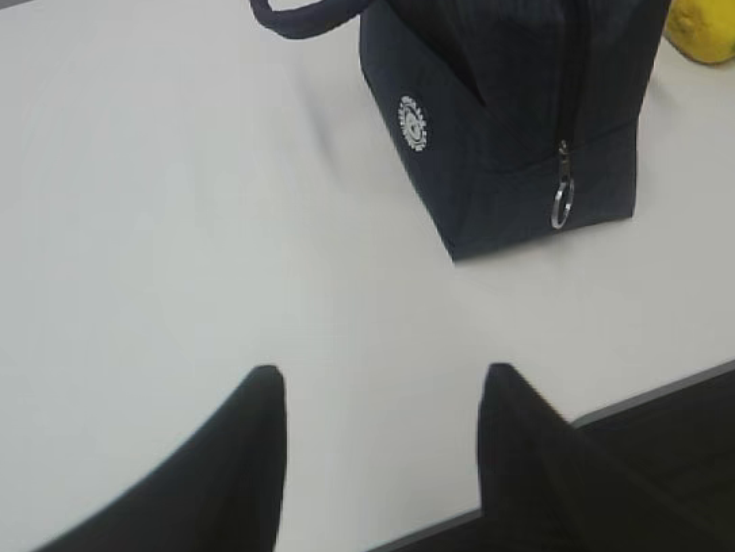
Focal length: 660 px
Q: What's the as-the-crow-flies distance from the surface at (632,367) to the surface at (450,371) in cm? Tell me briefly.
A: The distance is about 9.9 cm.
Q: Camera distance of the surface at (450,371) in cm? Tell me briefly.
A: It's 37.9 cm away.
Q: Estimate the distance between the camera and the surface at (107,420). Use cm. Tell me briefly.
A: Roughly 38.7 cm.
Q: Pick the nearer of the surface at (390,256) and the surface at (692,403). Tell me briefly.
A: The surface at (692,403), I think.
Q: Could you check which is nearer to the camera, the surface at (241,60) or the surface at (632,367)? Tell me briefly.
A: I'd say the surface at (632,367).
Q: Please report the distance between the lens and the surface at (623,420). Use cm. Tell me briefly.
A: 35.3 cm from the camera.
Q: Length of the straight line joining the surface at (241,60) and the surface at (107,420) in cm? Tell me briefly.
A: Estimated: 31.2 cm.
